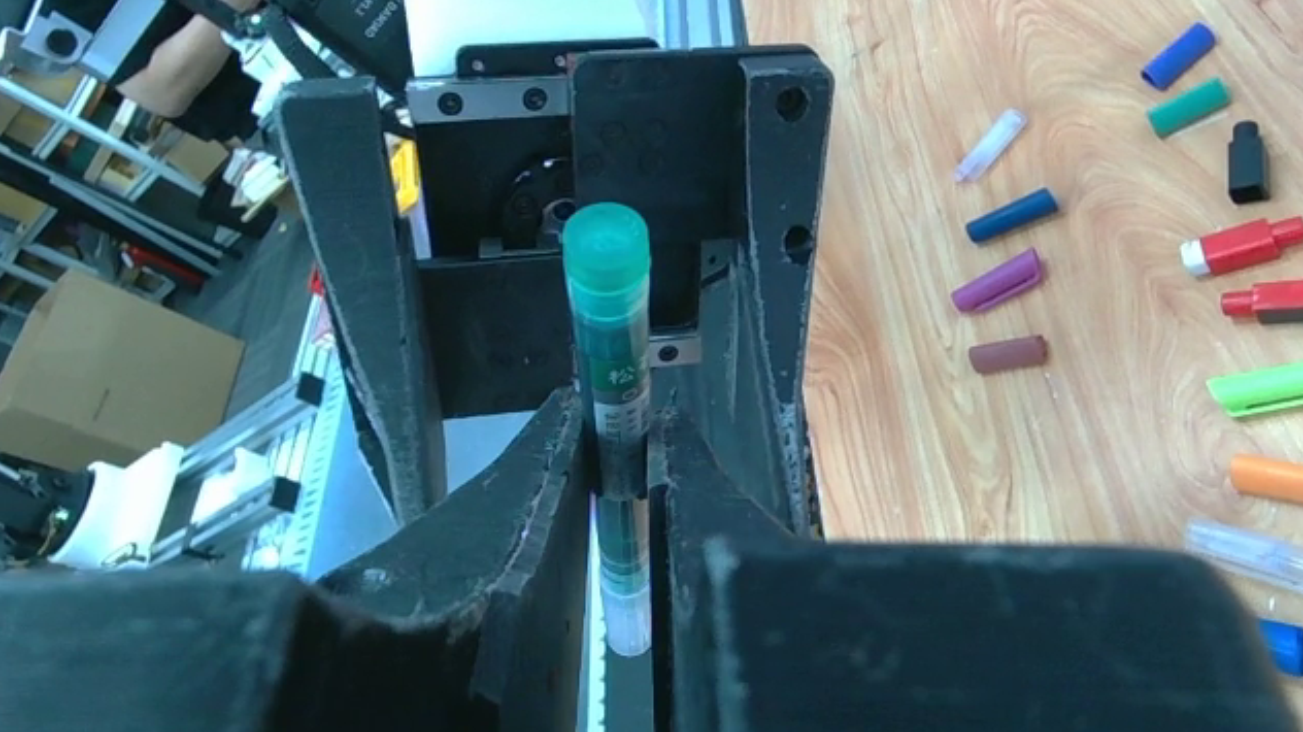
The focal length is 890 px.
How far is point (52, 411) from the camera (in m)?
2.964
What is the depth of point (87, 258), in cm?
441.4
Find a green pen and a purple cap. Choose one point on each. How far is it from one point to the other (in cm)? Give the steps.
Green pen: at (1299, 384), depth ≈ 30.0 cm
Purple cap: at (1015, 277), depth ≈ 39.6 cm
Offset across the image ≈ 7.2 cm
Depth offset = 39.6 - 30.0 = 9.6 cm
Distance = sqrt(offset across the image^2 + depth offset^2) = sqrt(7.2^2 + 9.6^2) = 12.0 cm
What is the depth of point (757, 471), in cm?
19.9
